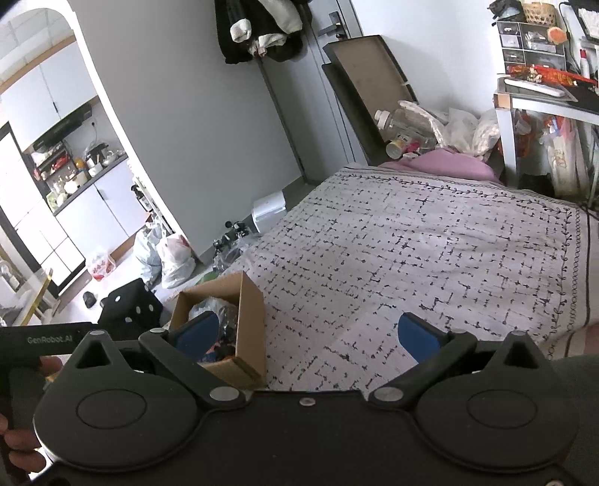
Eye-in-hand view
Input: What's the camera's distance to pixel (367, 136)?
Output: 35.6 inches.
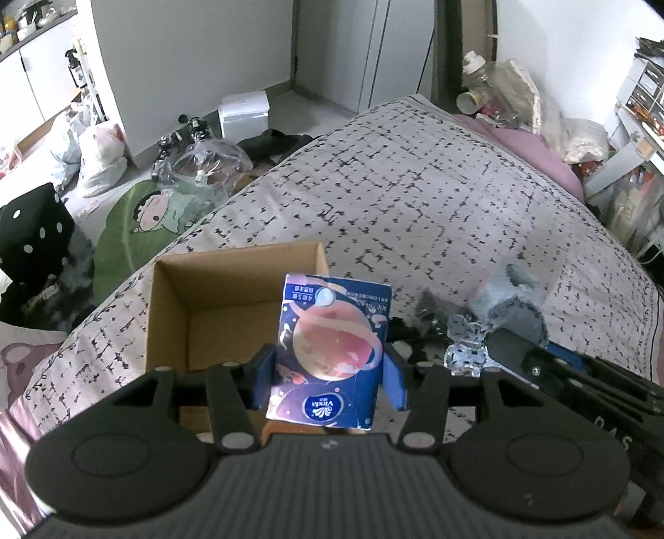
Input: What's the camera's distance to pixel (530, 411)?
Output: 2.4 inches.
